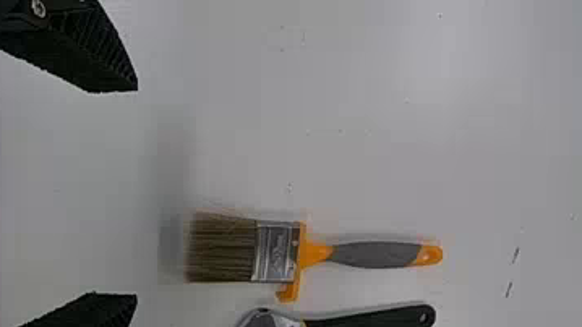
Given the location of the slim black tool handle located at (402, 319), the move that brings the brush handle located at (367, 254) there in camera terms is 4.0 centimeters right, 6.4 centimeters down and 2.4 centimeters forward.
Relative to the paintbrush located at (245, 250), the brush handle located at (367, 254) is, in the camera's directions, 10.0 centimeters right, 0.9 centimeters down and 3.0 centimeters forward.
